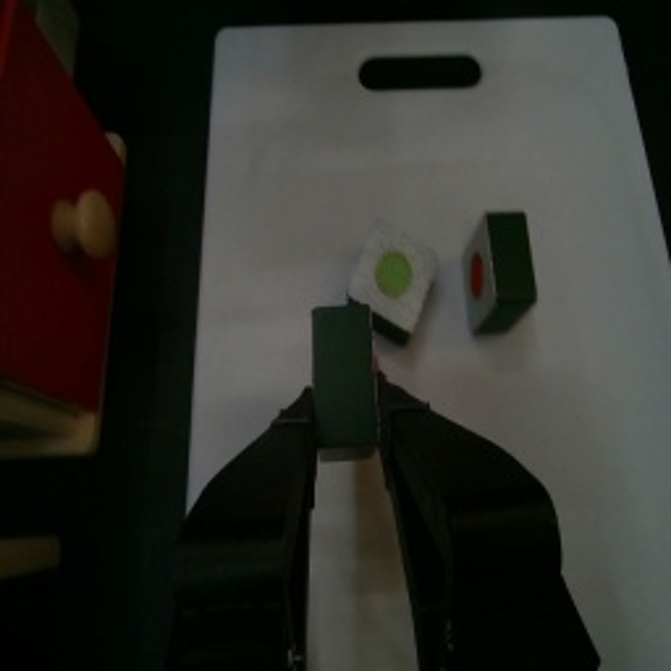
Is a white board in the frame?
yes
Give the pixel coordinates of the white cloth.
not in view
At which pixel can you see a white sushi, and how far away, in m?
<394, 273>, 0.20 meters
